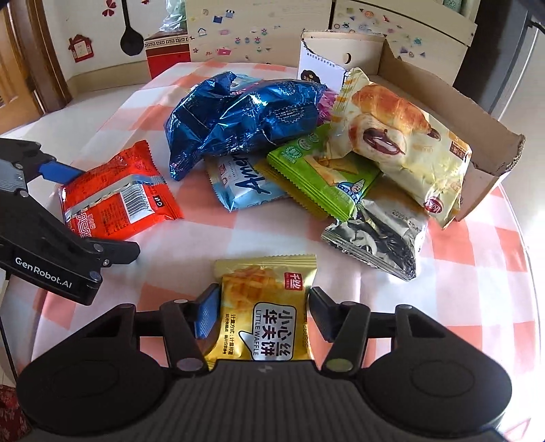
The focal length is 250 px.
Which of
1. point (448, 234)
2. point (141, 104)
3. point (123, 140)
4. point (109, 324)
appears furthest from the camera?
point (141, 104)

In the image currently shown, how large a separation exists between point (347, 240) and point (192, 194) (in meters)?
0.128

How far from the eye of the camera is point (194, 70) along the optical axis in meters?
0.356

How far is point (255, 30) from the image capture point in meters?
0.347

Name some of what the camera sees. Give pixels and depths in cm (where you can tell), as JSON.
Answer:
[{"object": "blue foil bags", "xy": [238, 115], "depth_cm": 16.5}, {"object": "croissant bag", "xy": [394, 136], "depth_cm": 14.2}, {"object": "cardboard box", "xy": [484, 142]}, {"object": "yellow waffle packet", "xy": [265, 305], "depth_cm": 13.0}]

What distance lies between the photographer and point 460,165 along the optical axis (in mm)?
140

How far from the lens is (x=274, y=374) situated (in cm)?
5.3

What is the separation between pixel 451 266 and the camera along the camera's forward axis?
0.566ft

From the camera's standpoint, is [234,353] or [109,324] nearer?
[109,324]

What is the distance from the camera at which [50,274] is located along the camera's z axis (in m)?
0.086

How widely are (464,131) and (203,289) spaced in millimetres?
411

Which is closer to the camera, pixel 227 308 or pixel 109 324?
pixel 109 324

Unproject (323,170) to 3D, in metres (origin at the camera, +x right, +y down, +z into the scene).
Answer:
(0.041, -0.044, 0.172)

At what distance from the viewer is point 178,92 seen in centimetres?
30.4

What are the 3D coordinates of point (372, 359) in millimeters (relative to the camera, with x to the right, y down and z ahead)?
(70, 82, 139)

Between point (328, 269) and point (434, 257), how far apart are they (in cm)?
9.7

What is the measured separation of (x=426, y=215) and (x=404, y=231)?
3.2 centimetres

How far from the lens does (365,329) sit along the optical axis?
73 mm
